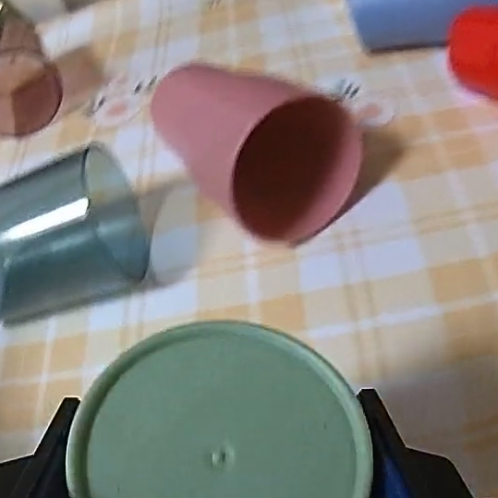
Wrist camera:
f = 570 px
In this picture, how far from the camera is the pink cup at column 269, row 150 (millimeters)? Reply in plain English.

Looking through the camera, the pink cup at column 269, row 150 is about 289 millimeters away.

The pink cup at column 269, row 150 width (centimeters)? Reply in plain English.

In reality, the pink cup at column 269, row 150 is 5.9 centimeters wide.

